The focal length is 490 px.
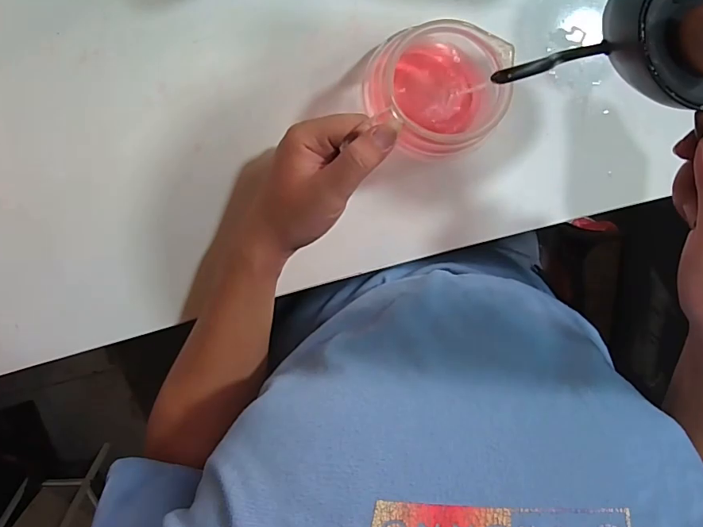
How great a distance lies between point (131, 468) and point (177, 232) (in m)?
0.194

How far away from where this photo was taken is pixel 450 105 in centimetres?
36.3

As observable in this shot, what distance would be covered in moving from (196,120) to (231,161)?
46mm

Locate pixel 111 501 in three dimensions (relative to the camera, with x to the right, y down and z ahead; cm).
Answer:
(-17.0, 16.1, 28.0)

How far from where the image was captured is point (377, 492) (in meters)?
0.181

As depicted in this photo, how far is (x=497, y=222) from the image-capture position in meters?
0.385

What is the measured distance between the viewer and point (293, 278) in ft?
1.368

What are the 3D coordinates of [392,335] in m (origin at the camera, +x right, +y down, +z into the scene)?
(0.026, 0.044, 0.299)

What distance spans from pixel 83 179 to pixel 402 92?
282 mm

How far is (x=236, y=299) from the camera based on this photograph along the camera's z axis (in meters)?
0.330

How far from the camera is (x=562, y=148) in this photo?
0.373 m

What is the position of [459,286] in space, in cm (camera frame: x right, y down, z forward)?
(7.5, 1.6, 33.6)

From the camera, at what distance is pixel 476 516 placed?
0.166m

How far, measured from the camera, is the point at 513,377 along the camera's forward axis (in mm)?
250

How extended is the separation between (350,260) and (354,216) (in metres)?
0.038

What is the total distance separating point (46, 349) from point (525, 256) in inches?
22.50

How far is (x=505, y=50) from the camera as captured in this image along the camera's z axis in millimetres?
275
